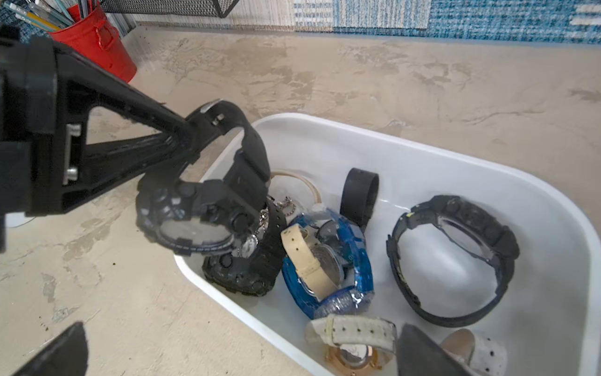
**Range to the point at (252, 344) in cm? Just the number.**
25.3

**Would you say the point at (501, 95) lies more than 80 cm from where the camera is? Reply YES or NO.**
NO

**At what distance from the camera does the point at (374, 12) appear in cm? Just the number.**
47.5

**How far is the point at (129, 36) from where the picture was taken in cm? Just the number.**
60.9

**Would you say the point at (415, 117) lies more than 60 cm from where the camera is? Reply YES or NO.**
NO

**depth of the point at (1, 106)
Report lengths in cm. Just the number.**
8.9

